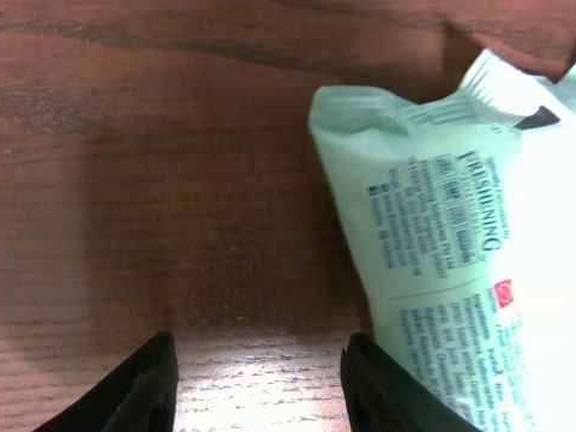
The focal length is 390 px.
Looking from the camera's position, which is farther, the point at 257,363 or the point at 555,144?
the point at 257,363

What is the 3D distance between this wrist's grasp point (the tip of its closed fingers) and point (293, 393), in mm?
21

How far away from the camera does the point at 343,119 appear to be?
82 millimetres

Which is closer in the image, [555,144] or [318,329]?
[555,144]

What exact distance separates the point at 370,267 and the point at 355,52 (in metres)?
0.053

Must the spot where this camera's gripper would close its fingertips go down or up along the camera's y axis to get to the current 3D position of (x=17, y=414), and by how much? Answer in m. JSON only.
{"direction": "down", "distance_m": 0.018}

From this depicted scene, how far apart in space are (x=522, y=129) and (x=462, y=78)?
27mm

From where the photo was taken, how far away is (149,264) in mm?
95

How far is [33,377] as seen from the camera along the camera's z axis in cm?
9.4

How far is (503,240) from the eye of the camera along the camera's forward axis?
7.7 centimetres

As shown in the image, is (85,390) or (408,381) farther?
(85,390)

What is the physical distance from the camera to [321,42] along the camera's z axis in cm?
9.6

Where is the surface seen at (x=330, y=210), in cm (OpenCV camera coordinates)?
(1.1, -0.1, 10.1)

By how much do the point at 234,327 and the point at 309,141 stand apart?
0.051 meters

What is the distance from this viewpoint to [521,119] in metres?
0.083

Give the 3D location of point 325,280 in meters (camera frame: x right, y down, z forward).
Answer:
(0.010, 0.017, 0.103)

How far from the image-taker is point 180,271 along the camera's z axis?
0.318 feet

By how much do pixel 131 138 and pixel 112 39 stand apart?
0.023m

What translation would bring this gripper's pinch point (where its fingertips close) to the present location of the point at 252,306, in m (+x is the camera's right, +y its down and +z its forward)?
(-0.001, -0.010, 0.006)

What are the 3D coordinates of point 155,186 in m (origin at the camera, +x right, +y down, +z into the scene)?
(-0.033, -0.007, 0.093)

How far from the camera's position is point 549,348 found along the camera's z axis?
0.270 ft

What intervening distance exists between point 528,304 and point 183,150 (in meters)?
0.081

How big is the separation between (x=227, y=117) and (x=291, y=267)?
0.135 feet

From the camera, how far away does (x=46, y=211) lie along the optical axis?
9.0 centimetres

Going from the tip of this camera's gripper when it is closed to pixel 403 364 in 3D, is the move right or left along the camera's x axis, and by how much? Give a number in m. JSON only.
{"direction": "right", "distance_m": 0.032}
